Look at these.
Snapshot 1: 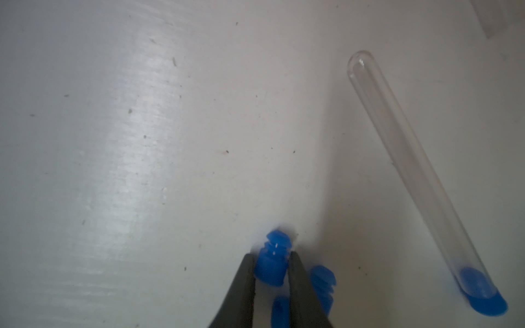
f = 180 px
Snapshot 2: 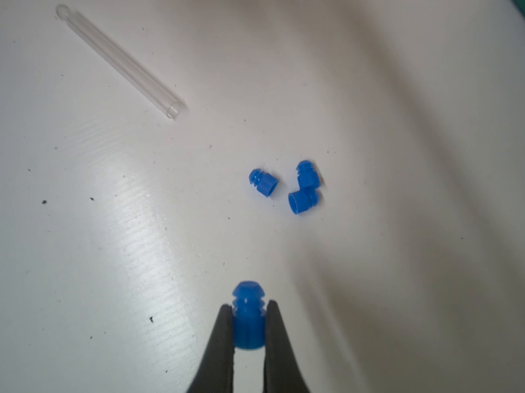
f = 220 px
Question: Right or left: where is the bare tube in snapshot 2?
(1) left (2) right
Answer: 1

